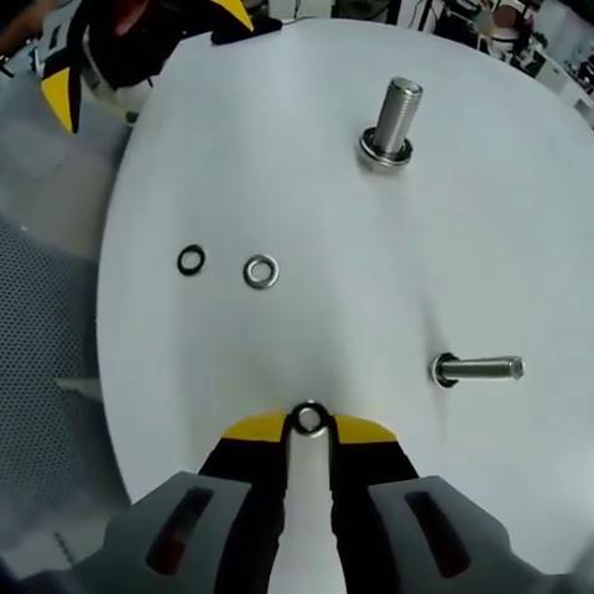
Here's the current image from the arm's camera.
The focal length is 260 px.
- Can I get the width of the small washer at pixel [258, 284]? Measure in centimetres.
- 1.9 centimetres.
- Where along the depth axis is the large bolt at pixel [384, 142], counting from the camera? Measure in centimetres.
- 13.2 centimetres.
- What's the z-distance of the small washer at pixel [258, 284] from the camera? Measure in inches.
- 5.4 inches.
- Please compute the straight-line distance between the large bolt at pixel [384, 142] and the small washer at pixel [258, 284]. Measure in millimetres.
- 114 millimetres.
